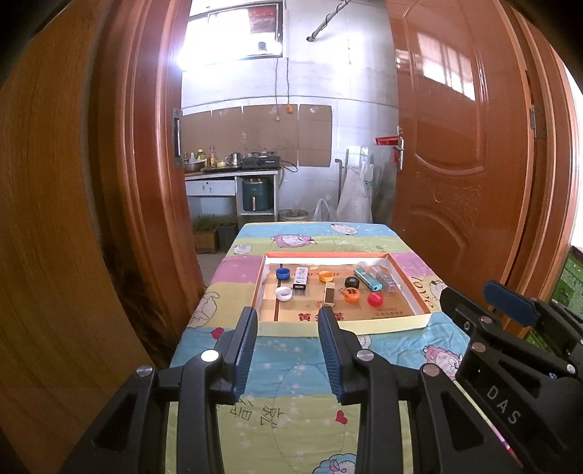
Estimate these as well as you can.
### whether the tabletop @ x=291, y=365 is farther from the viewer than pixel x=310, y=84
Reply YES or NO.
NO

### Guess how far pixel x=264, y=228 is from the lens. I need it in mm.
About 754 millimeters

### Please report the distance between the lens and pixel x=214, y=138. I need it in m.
About 2.00 meters

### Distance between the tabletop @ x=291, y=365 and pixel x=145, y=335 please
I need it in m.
About 0.21 meters

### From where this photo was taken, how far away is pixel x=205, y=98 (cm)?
About 180 centimeters

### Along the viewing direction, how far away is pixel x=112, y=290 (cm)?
About 19 centimeters

